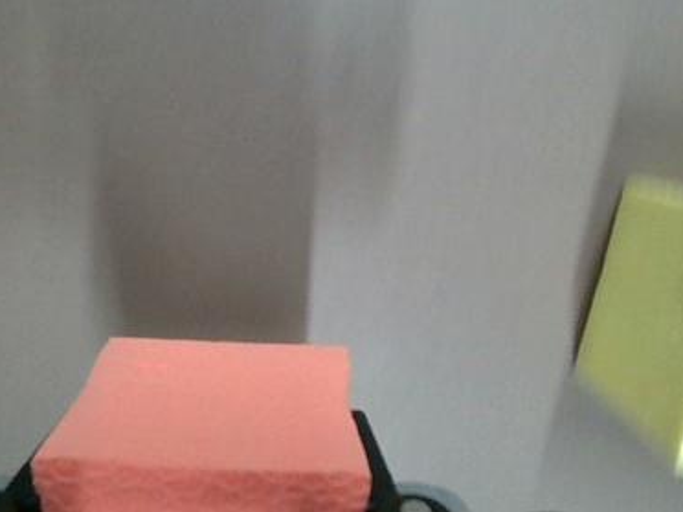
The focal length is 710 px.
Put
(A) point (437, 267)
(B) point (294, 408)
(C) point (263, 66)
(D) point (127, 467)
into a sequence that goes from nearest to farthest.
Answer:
(D) point (127, 467) < (B) point (294, 408) < (C) point (263, 66) < (A) point (437, 267)

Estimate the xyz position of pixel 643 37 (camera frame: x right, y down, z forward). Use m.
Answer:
(0.092, -0.067, 0.225)

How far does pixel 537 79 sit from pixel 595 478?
5.33 inches

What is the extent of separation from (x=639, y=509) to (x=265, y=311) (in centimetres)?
14.6

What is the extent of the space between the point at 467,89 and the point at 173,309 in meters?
0.115

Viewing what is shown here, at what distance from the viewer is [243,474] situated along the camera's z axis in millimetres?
117

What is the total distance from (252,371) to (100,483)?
4.5 cm

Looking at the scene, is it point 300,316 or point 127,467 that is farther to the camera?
point 300,316

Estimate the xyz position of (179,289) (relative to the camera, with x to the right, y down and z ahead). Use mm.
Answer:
(-52, 10, 225)

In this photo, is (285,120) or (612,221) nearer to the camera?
(285,120)

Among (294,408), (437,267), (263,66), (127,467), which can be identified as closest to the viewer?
(127,467)

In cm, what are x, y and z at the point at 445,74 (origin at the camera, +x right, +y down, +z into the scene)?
(3.2, -5.6, 22.0)

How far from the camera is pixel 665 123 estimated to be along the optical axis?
0.232 m

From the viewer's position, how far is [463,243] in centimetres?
23.3

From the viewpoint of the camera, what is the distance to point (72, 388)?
228 mm

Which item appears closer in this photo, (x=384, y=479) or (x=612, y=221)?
(x=384, y=479)

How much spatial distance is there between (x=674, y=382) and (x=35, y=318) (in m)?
0.186

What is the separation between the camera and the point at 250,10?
0.208 metres

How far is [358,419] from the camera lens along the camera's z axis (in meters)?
0.161

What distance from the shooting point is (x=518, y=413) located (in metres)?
0.248

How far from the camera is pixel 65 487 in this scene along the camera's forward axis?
117mm

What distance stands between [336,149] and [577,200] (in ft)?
0.257

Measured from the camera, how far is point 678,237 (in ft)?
0.671
